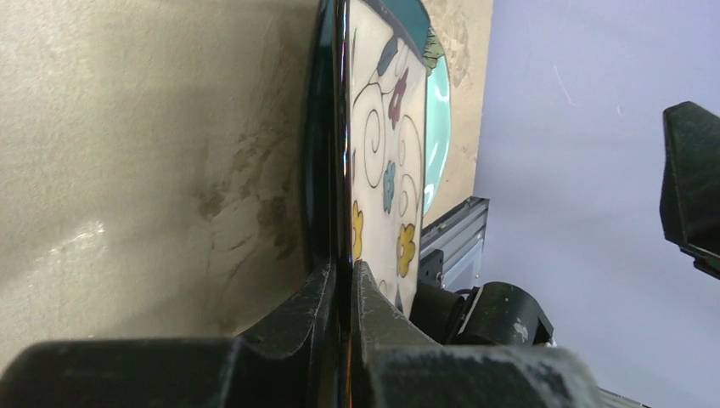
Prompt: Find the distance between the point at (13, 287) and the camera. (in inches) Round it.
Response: 5 in

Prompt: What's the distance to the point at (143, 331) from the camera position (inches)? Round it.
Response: 7 in

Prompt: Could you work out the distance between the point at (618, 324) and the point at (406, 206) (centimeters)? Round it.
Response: 49 cm

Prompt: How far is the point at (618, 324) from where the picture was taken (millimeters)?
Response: 561 mm

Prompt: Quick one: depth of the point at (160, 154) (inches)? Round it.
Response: 7 in

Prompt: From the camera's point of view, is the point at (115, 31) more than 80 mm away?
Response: yes

